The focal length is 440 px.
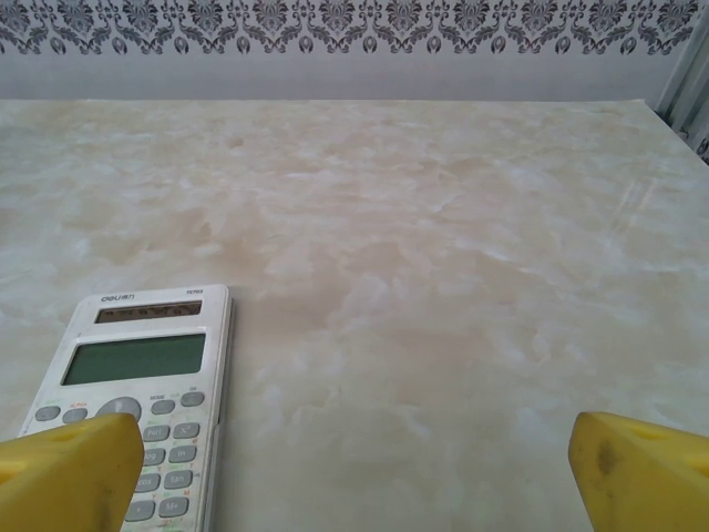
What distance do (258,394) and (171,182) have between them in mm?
195

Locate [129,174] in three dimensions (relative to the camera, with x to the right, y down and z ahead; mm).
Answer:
(-171, -73, 328)

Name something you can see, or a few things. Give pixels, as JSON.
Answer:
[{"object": "calculator", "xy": [136, 409]}]

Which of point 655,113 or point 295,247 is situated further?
point 655,113

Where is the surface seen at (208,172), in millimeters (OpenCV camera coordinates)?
(-111, -75, 330)

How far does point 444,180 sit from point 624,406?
0.612ft

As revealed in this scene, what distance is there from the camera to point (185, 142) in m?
0.36

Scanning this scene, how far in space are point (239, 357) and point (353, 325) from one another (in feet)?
0.19

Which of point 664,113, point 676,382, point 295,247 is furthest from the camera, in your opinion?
point 664,113

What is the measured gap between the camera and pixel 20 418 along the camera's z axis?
19.1 cm

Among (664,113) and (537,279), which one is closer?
(537,279)

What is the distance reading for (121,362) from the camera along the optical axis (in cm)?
19.4

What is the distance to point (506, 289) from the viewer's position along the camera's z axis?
0.795ft

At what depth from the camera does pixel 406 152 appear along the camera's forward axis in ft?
1.14

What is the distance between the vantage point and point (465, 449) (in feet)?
0.59

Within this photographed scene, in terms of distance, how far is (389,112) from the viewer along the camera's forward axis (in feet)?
1.30

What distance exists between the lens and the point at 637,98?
42.6 cm

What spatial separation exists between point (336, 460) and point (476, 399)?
68mm
